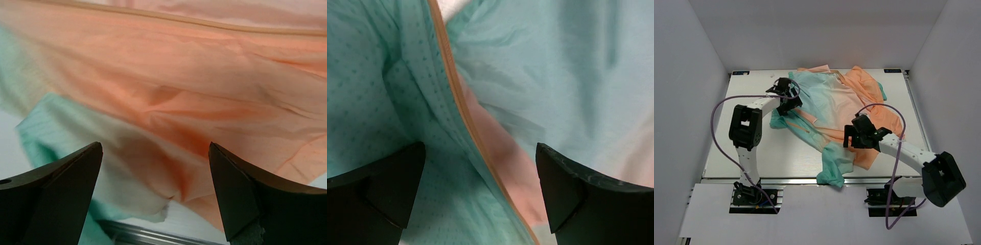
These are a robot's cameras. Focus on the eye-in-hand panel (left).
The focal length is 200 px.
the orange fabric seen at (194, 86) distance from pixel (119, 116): 3 in.
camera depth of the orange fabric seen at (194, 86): 6 in.
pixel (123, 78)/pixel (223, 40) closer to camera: Pixel (223, 40).
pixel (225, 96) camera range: 6 in.
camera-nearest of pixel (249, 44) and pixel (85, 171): Pixel (85, 171).
